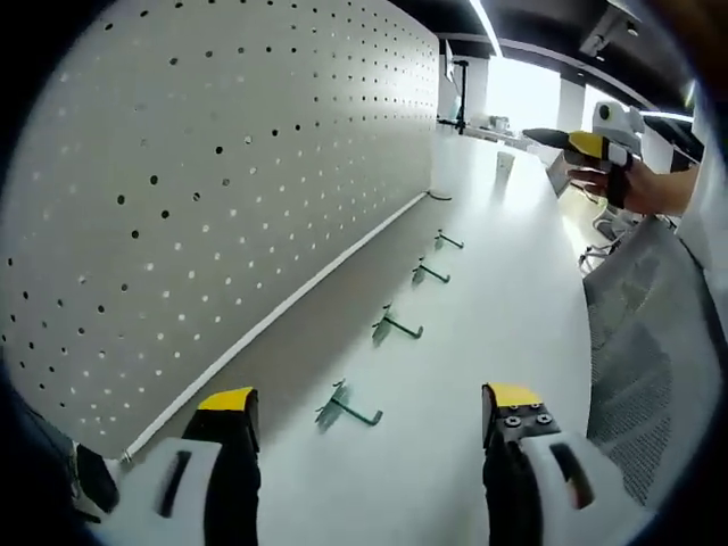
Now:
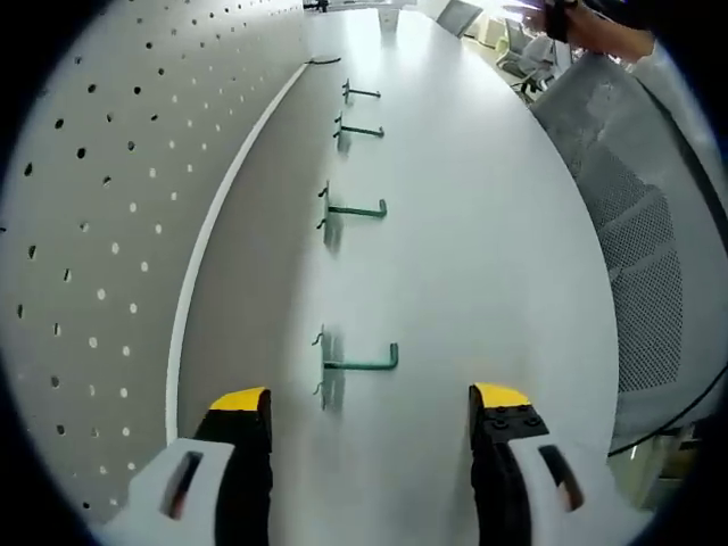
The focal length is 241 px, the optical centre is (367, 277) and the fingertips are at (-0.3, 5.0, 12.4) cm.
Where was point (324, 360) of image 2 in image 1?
[333, 397]
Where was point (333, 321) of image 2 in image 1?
[351, 382]
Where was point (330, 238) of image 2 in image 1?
[377, 336]
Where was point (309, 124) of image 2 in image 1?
[400, 254]
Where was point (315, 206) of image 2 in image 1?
[378, 312]
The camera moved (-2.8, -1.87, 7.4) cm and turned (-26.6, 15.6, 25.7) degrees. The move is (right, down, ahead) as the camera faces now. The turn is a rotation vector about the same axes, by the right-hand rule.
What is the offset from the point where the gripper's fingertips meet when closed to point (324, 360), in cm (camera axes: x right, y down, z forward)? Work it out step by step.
Match in image 1: (333, 397)
Lens distortion: too large to triangulate
Depth by eye ≈ 12.7 cm
Right of the camera ≈ -2.4 cm
Down from the camera ≈ 4.6 cm
From the fingertips = (right, down, depth) − fingertips = (-2.4, 4.6, 12.7) − (-0.3, 5.0, 12.4) = (-2.1, -0.4, 0.3) cm
Would closing now pinch that exact spot? maybe
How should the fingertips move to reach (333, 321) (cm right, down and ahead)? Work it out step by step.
Match in image 1: (351, 382)
Lens distortion: too large to triangulate
Depth by eye ≈ 13.6 cm
Right of the camera = (x − centre x) × depth ÷ focal length = (333 − 367) × 13.6 ÷ 241 = -1.9 cm
Down from the camera = (y − centre y) × depth ÷ focal length = (321 − 277) × 13.6 ÷ 241 = 2.5 cm
From the fingertips = (right, down, depth) − fingertips = (-1.9, 2.5, 13.6) − (-0.3, 5.0, 12.4) = (-1.6, -2.5, 1.2) cm
Would closing now pinch that exact spot? no
